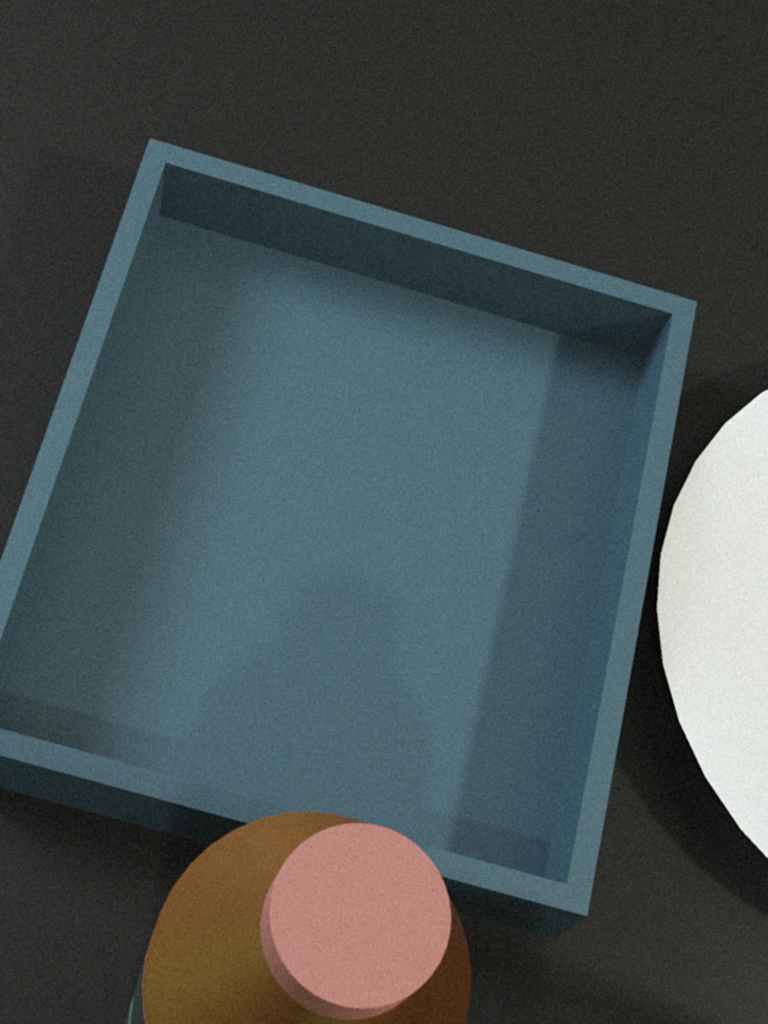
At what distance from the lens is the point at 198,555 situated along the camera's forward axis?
512 mm

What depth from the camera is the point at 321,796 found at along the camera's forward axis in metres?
0.490

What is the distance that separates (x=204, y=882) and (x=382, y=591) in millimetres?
189

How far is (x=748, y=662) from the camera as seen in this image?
522 mm

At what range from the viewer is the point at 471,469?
0.538 metres

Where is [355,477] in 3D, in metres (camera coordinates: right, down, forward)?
(-0.008, -0.010, 0.530)

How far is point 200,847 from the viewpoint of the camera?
0.481m

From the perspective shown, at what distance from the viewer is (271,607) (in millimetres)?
509

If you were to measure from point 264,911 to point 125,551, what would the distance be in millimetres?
224

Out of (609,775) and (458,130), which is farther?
(458,130)

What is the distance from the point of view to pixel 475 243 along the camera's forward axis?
21.11 inches

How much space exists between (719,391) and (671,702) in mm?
106

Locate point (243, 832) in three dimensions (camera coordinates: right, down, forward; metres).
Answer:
(-0.027, 0.062, 0.348)

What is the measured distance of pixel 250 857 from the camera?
333mm

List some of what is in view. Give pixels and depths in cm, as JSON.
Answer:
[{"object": "tray", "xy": [342, 534], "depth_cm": 52.2}]

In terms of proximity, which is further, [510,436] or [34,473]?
[510,436]

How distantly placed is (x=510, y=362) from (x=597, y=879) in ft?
0.526

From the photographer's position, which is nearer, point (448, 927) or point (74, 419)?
point (448, 927)
